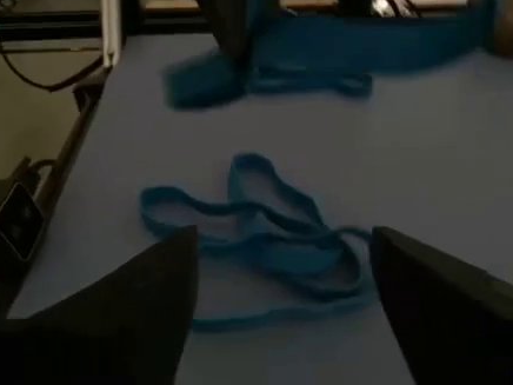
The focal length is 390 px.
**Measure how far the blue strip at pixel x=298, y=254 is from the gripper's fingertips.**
15.1 cm.

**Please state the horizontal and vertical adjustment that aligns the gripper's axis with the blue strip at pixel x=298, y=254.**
Right by 2.0 cm, then down by 8.3 cm.

